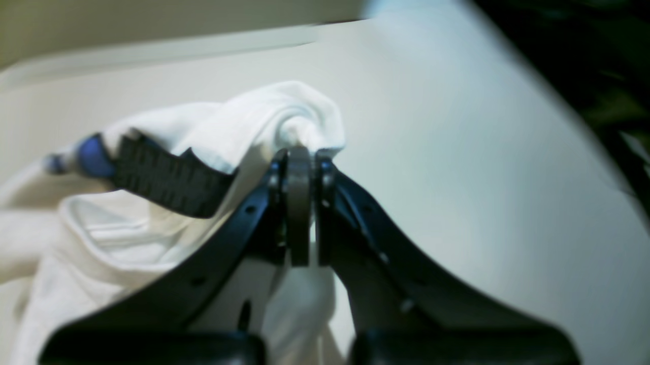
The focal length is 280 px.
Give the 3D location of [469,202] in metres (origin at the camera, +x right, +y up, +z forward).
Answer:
(0.166, -0.022, 0.318)

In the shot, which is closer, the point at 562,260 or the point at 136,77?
the point at 562,260

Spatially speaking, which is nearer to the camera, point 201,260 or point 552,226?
point 201,260

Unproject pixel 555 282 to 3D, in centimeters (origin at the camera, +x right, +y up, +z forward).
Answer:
(22.9, -9.9, 27.3)

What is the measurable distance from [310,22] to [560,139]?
1.446 ft

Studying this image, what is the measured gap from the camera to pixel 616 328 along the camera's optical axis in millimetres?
253

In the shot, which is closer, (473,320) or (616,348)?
(473,320)

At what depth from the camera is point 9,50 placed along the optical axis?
1.423 ft

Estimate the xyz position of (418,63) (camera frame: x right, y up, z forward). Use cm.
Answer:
(15.4, 19.6, 45.4)

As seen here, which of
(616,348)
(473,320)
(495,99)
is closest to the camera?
(473,320)

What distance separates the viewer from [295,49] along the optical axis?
477 millimetres

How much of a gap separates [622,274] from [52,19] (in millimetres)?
813

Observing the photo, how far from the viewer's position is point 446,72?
442mm

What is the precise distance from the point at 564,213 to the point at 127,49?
0.681m

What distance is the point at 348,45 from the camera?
0.480 m

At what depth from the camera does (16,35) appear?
42.0 cm

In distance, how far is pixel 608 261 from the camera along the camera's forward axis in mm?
284

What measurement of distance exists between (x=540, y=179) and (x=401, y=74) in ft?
0.792

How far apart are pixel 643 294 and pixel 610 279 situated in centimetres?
3.1

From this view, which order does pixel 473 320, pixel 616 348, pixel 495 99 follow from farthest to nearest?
pixel 495 99
pixel 616 348
pixel 473 320

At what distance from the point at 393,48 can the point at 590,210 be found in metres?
0.359

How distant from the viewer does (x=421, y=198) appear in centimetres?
32.1

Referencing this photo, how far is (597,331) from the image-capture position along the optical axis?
0.251 meters
